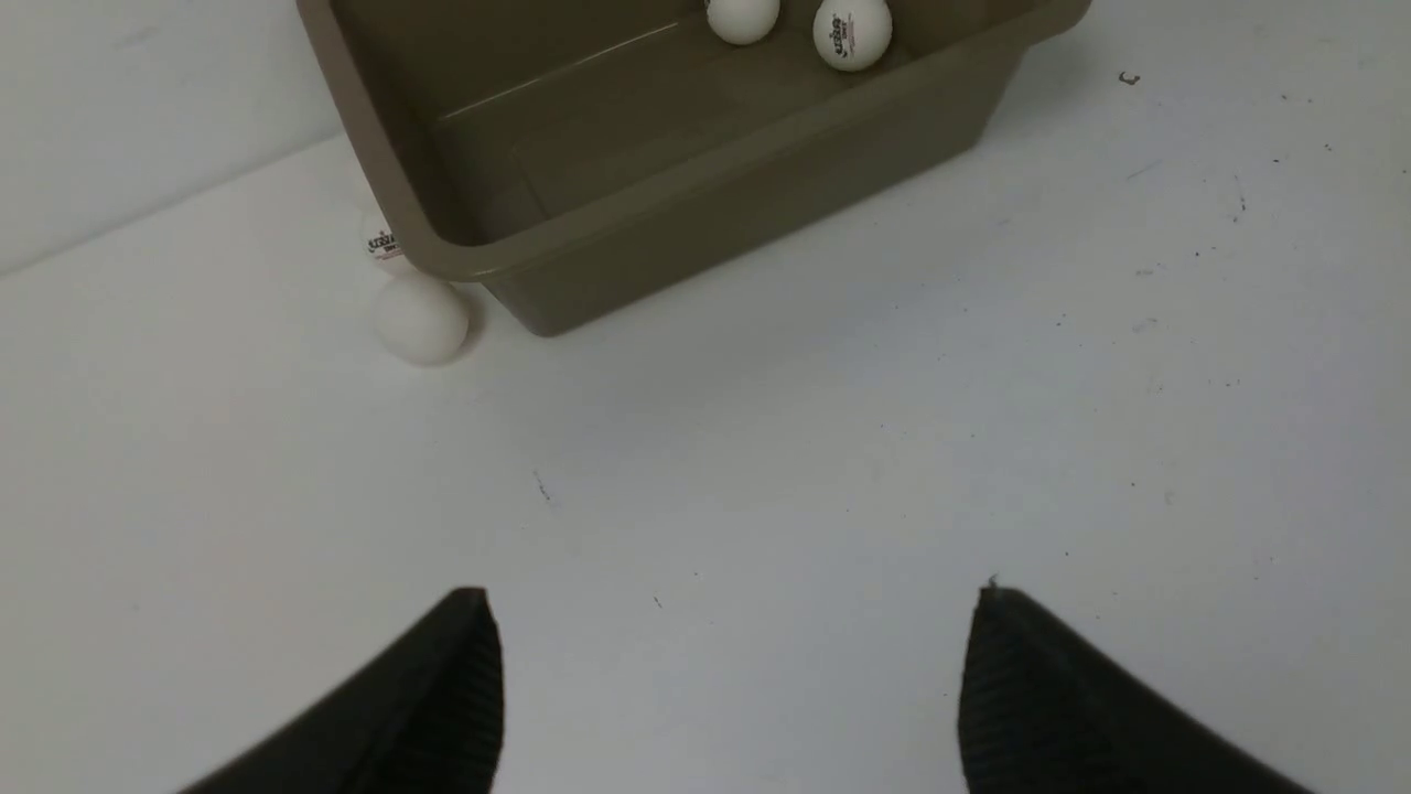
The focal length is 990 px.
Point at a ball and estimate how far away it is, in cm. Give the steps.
Position in the image: (419, 307)
Edges: (376, 297), (463, 340)
Apparent size = √((463 - 376)² + (340 - 297)²) = 97 px
Physical size ≈ 4.1 cm
Depth = focal length · physical size / apparent size = 990 · 4.1 / 97 = 41.8 cm
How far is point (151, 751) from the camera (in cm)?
37.1
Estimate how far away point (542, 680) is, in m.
0.377
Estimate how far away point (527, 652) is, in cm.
38.4
